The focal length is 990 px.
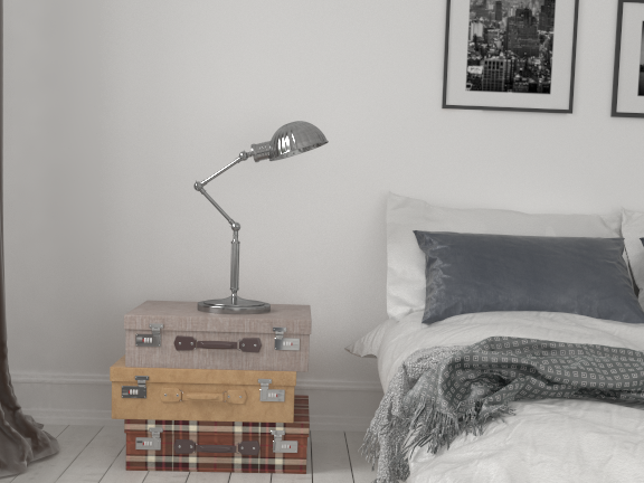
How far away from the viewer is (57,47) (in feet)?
13.5

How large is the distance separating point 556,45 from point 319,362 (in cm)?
165

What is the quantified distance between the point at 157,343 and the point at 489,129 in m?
1.67

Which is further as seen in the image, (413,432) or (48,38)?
(48,38)

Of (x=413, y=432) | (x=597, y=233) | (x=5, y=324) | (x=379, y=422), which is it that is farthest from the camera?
(x=597, y=233)

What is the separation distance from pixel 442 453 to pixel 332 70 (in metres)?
2.24

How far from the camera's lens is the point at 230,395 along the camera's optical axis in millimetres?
3452

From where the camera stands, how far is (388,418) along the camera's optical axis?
2618 millimetres

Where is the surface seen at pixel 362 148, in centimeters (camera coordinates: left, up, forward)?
(-17, 38, 414)

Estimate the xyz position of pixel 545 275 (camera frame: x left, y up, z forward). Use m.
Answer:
(-0.80, -0.12, 3.53)

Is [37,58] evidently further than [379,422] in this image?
Yes

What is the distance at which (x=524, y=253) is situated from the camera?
11.9ft

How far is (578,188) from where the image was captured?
4.17 meters

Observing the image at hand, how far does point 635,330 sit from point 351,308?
1251mm

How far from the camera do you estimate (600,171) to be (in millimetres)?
4168

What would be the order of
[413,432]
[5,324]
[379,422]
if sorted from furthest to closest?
1. [5,324]
2. [379,422]
3. [413,432]

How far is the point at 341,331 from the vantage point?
4170 mm

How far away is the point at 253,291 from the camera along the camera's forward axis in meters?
4.16

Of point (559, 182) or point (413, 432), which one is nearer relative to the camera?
point (413, 432)

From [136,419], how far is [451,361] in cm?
155

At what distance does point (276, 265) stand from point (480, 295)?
101cm

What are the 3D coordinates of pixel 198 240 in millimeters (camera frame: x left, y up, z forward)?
(512, 1, 4144)

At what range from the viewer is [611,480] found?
1897 millimetres
